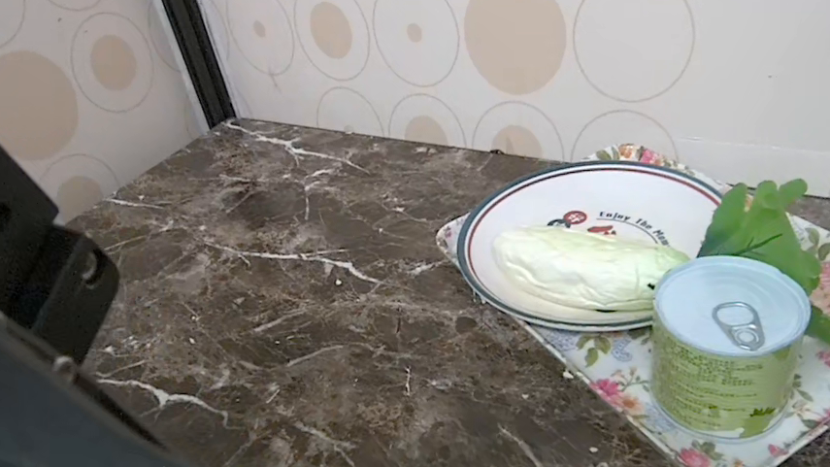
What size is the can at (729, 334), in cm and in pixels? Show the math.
Physical span ≈ 9.1 cm
Edge pixels: (718, 434), (738, 257)
Span in the image = sqrt((738 - 718)^2 + (434 - 257)^2) = 178 px
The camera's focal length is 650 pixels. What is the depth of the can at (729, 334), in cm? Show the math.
Depth = focal length * physical span / span in the image = 650 * 9.1 / 178 = 33.2 cm
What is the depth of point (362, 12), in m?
0.693
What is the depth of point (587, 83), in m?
0.602
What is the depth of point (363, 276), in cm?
53.1
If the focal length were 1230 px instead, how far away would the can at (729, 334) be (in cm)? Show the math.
Depth = focal length * physical span / span in the image = 1230 * 9.1 / 178 = 62.9 cm
